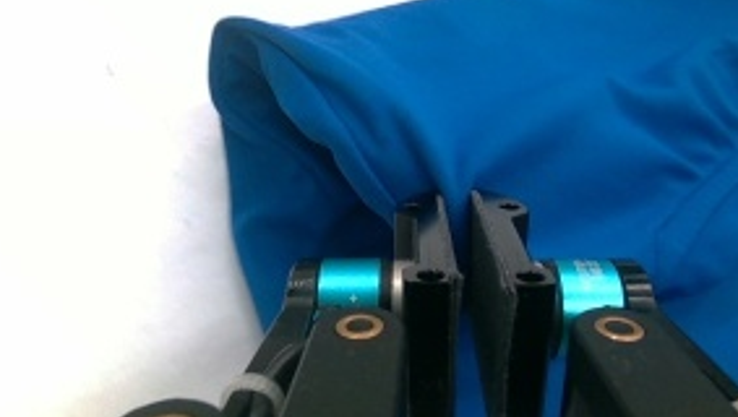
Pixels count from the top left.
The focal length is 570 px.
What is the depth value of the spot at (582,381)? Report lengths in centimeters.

6.9 cm

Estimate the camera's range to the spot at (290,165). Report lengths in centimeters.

15.3 cm

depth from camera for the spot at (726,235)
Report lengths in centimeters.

15.7 cm

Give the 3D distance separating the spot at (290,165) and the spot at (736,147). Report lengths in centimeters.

13.8 cm

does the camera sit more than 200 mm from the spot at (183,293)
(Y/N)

N

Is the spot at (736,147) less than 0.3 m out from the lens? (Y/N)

Y

